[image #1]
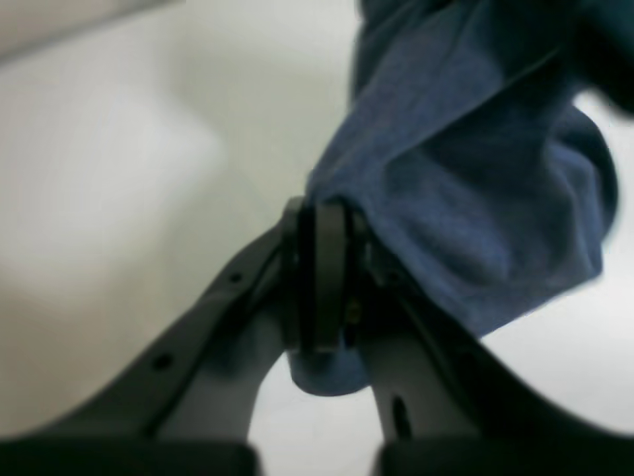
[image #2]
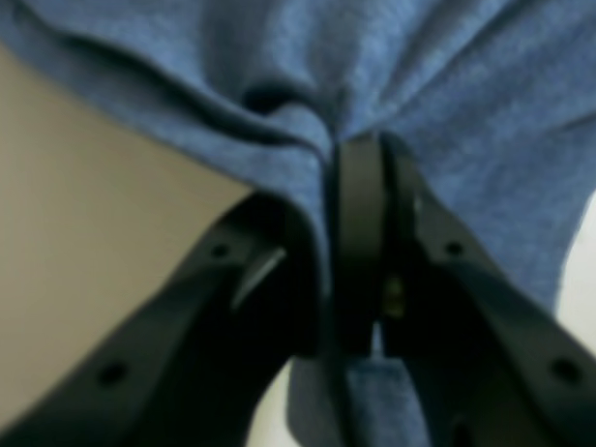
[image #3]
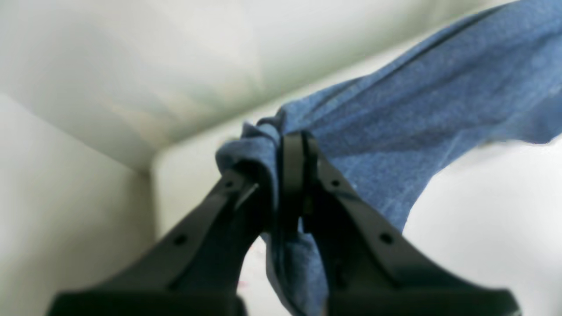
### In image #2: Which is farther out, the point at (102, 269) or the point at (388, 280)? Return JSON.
{"value": "point at (102, 269)"}

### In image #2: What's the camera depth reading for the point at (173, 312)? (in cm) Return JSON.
{"value_cm": 7.6}

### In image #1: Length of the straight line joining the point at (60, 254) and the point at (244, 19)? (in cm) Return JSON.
{"value_cm": 29.7}

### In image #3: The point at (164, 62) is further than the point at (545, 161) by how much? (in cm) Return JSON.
{"value_cm": 11.2}

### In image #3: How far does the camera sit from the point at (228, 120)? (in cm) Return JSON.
{"value_cm": 69.2}

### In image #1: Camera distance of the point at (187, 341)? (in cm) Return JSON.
{"value_cm": 6.7}

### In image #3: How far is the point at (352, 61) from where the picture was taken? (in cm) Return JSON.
{"value_cm": 64.9}

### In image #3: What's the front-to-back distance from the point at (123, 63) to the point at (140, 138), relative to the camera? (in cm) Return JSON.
{"value_cm": 16.5}

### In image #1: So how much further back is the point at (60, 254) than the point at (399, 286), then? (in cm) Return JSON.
{"value_cm": 19.3}

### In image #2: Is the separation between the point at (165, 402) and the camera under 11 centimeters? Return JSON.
{"value": true}

